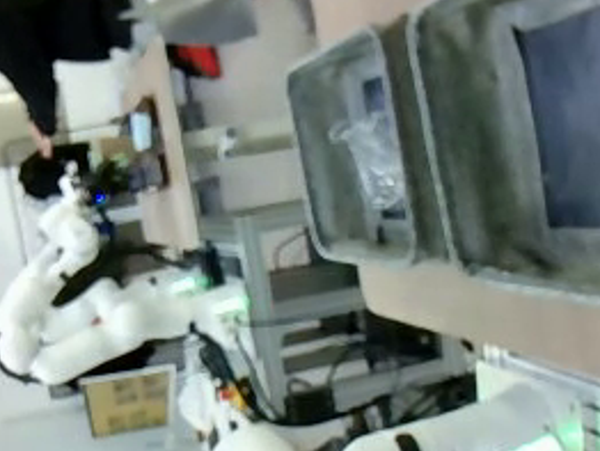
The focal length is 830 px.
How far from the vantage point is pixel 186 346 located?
2.920 meters

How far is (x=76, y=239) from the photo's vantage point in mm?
2323

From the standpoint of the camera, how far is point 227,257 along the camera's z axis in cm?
254.5

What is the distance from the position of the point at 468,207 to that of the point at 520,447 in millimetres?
398

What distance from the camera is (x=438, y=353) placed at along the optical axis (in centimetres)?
279.9

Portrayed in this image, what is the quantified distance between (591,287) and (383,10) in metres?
0.460

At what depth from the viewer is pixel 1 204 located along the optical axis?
6056mm

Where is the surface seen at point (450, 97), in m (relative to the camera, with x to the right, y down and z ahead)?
(0.121, -0.104, 0.667)

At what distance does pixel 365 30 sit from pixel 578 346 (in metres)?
0.346

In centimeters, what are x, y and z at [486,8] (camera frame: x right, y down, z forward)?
(14.7, -17.2, 63.6)

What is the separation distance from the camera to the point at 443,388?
9.315 feet

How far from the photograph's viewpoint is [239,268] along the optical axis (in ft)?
8.118

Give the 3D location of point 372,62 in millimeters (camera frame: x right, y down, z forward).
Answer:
(81, -180, 916)

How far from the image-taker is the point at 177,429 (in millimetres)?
3465

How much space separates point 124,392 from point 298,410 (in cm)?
92.5

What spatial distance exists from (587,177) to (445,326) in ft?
1.079

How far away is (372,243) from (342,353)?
190.6 cm

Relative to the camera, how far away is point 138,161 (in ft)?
8.602
